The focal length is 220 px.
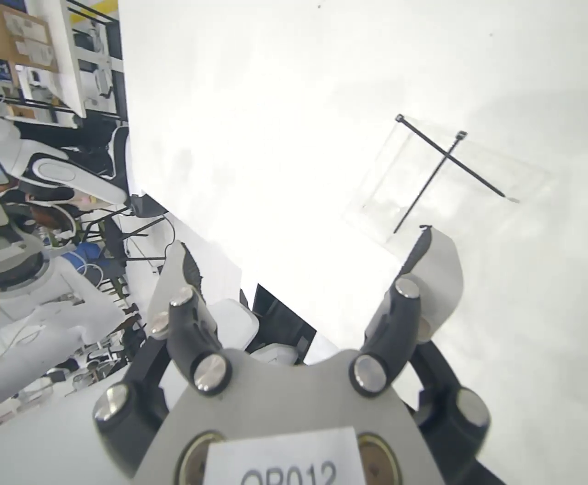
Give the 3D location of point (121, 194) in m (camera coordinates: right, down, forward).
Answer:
(-1.434, -0.304, 1.662)

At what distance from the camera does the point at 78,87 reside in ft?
3.430

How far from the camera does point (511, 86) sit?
143 mm

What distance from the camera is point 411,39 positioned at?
6.68 inches

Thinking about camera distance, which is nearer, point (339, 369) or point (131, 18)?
point (339, 369)

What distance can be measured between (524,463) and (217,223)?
47.0cm

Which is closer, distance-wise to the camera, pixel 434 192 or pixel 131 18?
pixel 434 192

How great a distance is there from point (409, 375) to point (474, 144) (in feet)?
0.785

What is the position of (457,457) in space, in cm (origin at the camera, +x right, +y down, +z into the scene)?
(4.4, 6.3, 5.6)

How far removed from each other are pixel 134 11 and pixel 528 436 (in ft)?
2.783

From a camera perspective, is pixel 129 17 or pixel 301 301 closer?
pixel 301 301

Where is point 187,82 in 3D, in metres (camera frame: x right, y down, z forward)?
(-0.192, -0.259, 0.358)

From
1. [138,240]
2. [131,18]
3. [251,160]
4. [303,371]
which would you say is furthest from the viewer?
[138,240]

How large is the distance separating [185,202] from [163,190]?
108 millimetres

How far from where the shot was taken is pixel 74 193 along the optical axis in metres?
2.135

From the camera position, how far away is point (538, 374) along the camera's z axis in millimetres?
164

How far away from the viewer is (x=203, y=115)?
0.354 meters

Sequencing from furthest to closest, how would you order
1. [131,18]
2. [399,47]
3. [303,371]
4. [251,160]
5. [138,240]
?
[138,240], [131,18], [251,160], [399,47], [303,371]

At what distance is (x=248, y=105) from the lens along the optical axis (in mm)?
290

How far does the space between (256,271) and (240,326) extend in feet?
0.840

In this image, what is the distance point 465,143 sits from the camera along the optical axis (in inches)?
6.45

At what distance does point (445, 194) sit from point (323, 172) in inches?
4.80

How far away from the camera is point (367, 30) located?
186 mm
